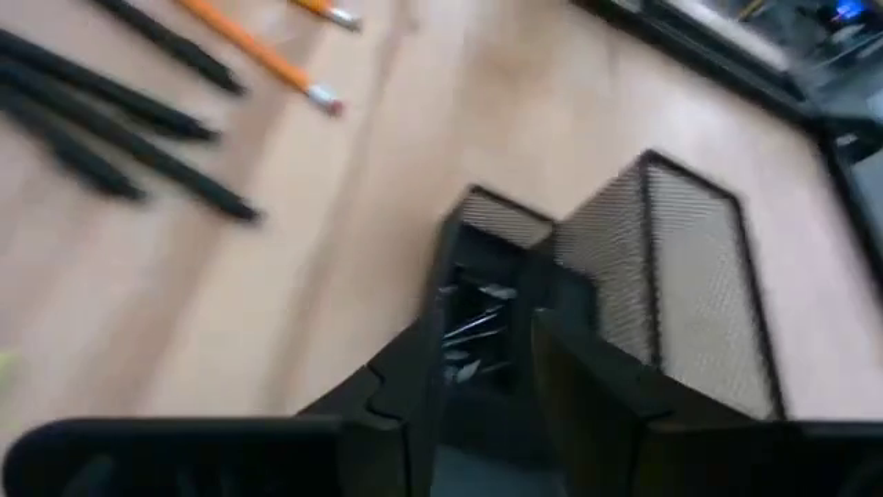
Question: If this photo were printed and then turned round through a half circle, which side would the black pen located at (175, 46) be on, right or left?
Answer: Right

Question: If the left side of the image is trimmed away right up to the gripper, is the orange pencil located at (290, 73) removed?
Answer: Yes

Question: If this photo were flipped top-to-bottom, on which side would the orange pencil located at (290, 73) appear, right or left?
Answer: Left

